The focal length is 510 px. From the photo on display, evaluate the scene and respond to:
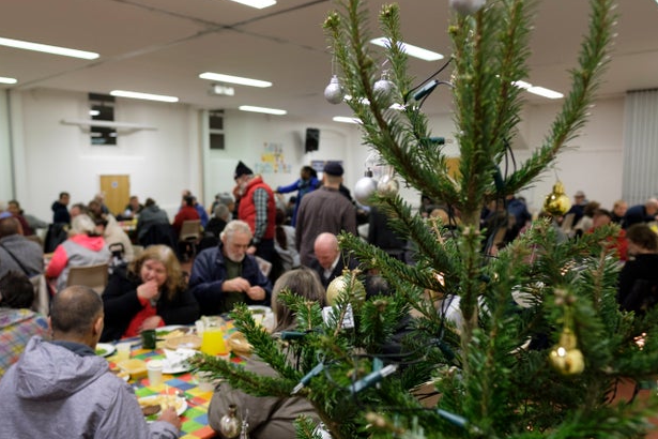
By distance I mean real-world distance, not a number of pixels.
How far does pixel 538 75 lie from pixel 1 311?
8449mm

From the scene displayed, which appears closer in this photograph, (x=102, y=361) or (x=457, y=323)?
(x=457, y=323)

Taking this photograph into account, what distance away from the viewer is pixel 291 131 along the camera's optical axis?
15757 millimetres

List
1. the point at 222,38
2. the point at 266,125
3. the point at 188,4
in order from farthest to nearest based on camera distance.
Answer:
the point at 266,125 → the point at 222,38 → the point at 188,4

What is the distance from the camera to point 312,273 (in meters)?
2.36

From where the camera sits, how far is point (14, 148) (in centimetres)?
990

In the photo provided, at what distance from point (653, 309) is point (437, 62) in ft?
24.1

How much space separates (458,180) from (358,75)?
185 mm

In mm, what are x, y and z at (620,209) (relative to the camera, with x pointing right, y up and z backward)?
(4805, 164, -8586)

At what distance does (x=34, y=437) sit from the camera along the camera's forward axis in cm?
167

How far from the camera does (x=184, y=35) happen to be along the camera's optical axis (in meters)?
5.96

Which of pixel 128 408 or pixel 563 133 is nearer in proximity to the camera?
pixel 563 133

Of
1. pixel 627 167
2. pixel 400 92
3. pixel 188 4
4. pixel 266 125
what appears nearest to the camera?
pixel 400 92

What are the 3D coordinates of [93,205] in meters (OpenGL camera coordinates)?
(-3.52, 0.22, -7.54)

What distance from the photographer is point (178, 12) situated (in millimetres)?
5025

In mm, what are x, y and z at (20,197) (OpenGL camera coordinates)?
(-6159, 438, -10047)

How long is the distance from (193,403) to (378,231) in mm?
3585

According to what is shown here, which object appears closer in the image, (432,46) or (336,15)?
(336,15)

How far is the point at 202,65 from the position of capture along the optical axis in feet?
25.3

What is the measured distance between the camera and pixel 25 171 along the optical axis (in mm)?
10118

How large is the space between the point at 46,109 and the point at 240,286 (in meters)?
8.88

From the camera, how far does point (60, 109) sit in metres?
10.6

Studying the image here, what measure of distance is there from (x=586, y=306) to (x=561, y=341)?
0.06 metres
